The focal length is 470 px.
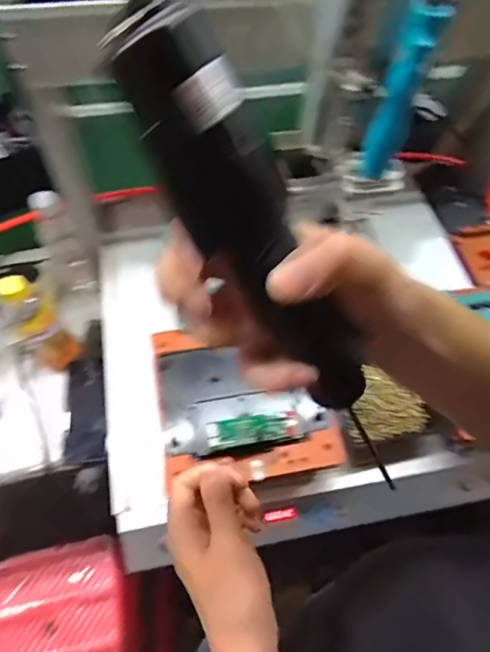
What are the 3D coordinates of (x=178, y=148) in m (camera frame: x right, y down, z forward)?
(-0.024, -0.063, 0.165)

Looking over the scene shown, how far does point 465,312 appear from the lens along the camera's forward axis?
1.010ft

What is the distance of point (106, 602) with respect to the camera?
87.5 centimetres

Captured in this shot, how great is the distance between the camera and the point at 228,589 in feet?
1.056

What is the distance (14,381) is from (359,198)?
621 mm

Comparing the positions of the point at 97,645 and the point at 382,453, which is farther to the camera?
the point at 97,645

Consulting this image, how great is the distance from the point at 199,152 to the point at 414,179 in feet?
2.396

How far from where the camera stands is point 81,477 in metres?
0.693

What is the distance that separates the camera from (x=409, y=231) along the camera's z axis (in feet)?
2.373

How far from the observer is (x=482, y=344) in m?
0.320

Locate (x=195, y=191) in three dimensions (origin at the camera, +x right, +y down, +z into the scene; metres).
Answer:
(-0.018, -0.050, 0.173)

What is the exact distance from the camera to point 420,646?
12.38 inches

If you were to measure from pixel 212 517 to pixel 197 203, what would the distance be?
0.258 meters

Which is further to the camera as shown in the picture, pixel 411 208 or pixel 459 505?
pixel 411 208

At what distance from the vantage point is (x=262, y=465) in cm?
50.7

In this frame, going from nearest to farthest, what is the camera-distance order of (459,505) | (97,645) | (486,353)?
(486,353), (459,505), (97,645)

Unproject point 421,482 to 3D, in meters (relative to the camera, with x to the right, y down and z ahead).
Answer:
(0.219, 0.194, 0.585)

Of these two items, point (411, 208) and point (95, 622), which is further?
point (95, 622)

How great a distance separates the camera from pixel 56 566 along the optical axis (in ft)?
2.973

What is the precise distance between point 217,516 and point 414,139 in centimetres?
86.2

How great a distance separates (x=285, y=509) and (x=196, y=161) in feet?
1.604

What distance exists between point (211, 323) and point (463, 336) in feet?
0.575

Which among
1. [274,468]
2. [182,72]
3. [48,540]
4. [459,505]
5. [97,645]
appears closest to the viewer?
[182,72]
